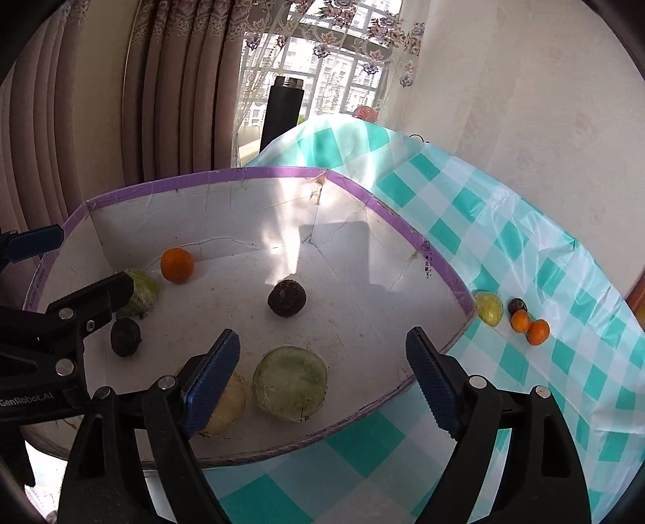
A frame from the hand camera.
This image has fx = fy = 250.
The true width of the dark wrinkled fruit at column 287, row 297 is 4.0 cm.
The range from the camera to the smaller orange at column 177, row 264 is 24.5 cm.
